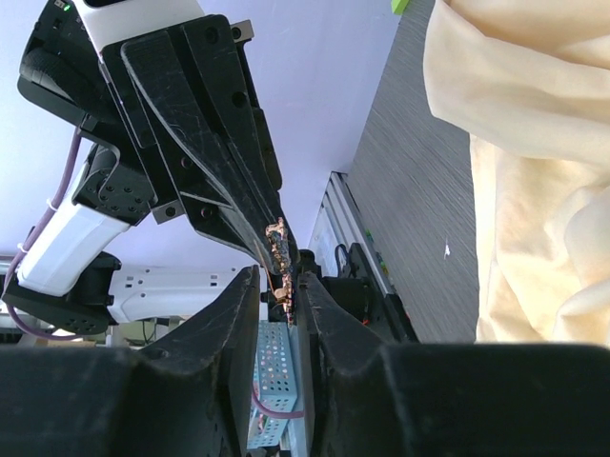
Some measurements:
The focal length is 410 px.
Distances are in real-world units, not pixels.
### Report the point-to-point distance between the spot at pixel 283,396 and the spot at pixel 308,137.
around 19.9 inches

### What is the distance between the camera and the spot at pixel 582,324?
around 8.0 inches

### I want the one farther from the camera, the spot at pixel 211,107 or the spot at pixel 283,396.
the spot at pixel 283,396

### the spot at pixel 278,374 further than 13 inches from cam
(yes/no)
yes

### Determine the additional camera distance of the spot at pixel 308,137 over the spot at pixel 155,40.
around 22.2 inches

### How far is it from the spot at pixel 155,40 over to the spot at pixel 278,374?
around 30.6 inches

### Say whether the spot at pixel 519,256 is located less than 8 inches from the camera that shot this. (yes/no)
no

